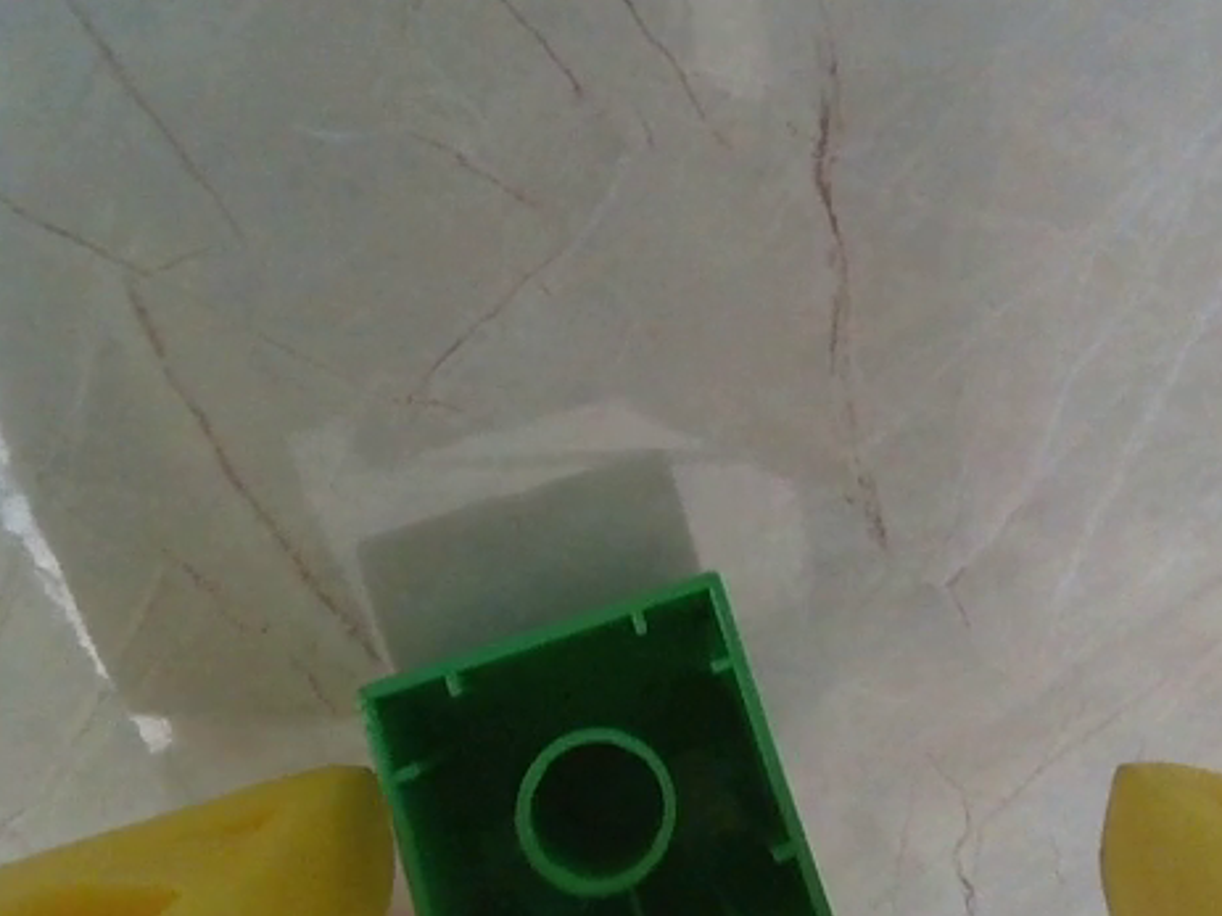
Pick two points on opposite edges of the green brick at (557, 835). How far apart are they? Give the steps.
Actual size ≈ 3.1 cm
Opposite edges: (409, 884), (781, 762)
Size in pixels = √((781 − 409)² + (884 − 762)²) = 391 px
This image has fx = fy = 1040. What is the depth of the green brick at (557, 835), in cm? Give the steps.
Distance from the camera = focal length × actual size / size in pixels = 1040 × 3.1 / 391 = 8.2 cm
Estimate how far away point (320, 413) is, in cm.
8.2
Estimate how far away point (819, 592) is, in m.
0.11
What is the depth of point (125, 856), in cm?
7.3
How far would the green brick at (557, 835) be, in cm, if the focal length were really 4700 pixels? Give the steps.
Distance from the camera = focal length × actual size / size in pixels = 4700 × 3.1 / 391 = 37.3 cm
